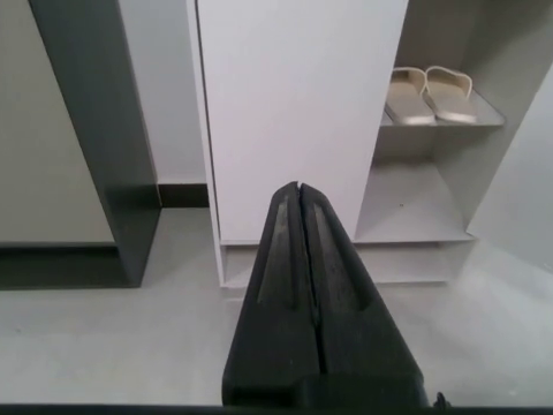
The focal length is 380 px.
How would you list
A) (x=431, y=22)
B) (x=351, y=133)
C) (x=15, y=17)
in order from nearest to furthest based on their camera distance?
1. (x=15, y=17)
2. (x=351, y=133)
3. (x=431, y=22)

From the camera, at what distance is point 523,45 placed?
1.973 feet

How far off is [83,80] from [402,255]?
68.2 cm

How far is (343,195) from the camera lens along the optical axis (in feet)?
2.128

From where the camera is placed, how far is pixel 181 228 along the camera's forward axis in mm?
919

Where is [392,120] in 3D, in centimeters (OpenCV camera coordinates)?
(19.2, -14.5, 64.8)

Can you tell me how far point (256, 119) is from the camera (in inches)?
21.62

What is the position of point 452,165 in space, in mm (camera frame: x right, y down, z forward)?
(374, -89, 830)

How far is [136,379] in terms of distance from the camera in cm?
66.7

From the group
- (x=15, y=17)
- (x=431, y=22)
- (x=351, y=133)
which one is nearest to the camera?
(x=15, y=17)

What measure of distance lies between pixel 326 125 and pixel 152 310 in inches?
19.72

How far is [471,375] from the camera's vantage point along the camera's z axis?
704mm

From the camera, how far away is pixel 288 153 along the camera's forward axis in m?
0.591

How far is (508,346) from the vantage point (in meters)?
0.749

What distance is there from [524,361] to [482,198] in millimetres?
326

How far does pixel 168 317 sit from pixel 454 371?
549mm

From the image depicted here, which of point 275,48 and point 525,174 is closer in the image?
point 275,48

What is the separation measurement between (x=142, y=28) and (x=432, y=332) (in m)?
0.812

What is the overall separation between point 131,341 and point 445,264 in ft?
2.152

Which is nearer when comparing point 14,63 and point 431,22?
point 14,63

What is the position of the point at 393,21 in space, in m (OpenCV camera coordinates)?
(0.142, -0.227, 0.475)

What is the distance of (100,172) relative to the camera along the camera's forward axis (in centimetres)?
60.6

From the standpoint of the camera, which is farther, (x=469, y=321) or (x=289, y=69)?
(x=469, y=321)
